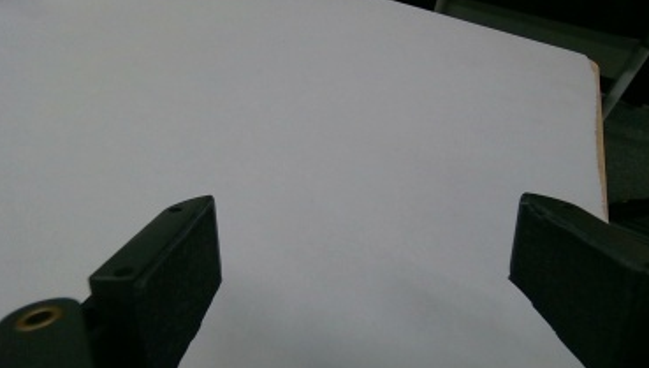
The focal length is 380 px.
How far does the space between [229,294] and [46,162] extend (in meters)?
0.118

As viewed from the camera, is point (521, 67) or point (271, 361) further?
point (521, 67)

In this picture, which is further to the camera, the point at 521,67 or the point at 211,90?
the point at 521,67

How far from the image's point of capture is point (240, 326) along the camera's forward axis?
0.456 feet

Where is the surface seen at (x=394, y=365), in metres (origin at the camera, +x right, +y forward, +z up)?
(0.025, 0.135, -0.065)

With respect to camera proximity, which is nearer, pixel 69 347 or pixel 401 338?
pixel 69 347

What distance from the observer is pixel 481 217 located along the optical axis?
198 millimetres

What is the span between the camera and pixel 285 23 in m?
0.361

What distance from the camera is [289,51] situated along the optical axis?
31.7 cm

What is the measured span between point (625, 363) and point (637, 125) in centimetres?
229.3

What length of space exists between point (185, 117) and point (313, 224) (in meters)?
0.111

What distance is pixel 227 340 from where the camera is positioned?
13.5cm

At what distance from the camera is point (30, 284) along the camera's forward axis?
141 millimetres

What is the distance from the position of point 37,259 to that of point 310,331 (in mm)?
108

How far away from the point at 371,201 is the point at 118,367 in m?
0.146

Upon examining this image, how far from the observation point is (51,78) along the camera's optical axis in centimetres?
24.3

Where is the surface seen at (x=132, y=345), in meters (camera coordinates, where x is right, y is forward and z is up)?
(-0.031, 0.063, -0.026)

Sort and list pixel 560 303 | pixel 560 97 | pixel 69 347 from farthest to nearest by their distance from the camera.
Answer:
pixel 560 97
pixel 560 303
pixel 69 347

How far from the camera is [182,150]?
208mm

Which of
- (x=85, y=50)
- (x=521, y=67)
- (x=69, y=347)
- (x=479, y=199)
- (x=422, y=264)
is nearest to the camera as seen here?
(x=69, y=347)

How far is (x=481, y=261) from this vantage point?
0.175 metres

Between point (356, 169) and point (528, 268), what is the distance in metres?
0.133

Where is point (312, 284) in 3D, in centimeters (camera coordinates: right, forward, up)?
(-0.5, 15.6, -4.1)
